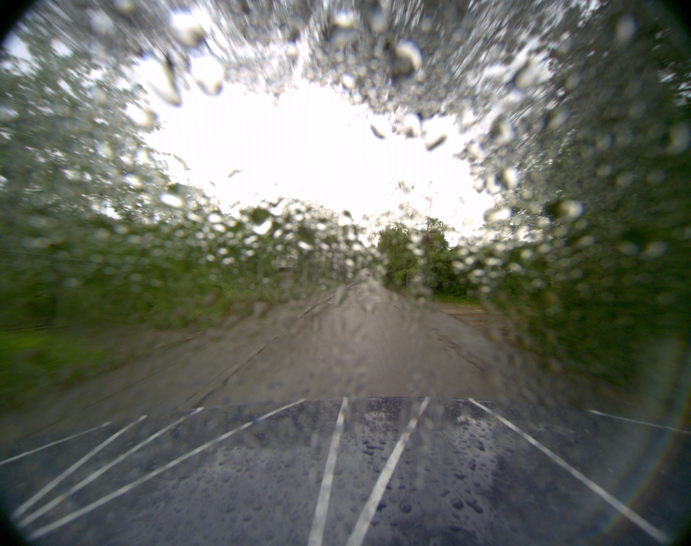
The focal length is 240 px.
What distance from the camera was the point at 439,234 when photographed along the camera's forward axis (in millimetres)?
21476

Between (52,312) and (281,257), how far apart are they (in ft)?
31.0

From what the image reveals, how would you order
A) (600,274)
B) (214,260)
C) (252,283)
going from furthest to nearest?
(252,283) > (214,260) > (600,274)

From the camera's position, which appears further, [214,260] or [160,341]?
[214,260]

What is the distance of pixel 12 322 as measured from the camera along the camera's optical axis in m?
4.99

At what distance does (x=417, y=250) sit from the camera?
20.7m

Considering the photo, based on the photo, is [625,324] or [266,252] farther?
[266,252]

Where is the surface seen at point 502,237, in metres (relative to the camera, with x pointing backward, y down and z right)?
(-16.58, -2.63, 10.61)

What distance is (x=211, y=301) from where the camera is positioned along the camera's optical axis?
781 cm

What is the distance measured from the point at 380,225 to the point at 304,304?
14073 millimetres

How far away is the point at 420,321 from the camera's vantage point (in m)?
8.35

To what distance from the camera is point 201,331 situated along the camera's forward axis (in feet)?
20.3

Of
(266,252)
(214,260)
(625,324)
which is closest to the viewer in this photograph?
(625,324)

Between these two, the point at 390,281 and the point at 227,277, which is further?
the point at 390,281

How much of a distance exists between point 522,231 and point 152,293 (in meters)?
17.3

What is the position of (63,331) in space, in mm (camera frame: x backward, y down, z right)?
(-5122, 1182, -5992)

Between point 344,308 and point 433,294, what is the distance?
5455 millimetres

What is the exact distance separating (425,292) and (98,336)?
12958 mm

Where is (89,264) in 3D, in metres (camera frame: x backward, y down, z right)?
(-6.89, -0.32, -7.31)

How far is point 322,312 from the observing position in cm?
1036

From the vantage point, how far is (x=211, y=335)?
618 centimetres

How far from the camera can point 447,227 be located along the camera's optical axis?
22.0 metres

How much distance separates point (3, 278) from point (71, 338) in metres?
2.85
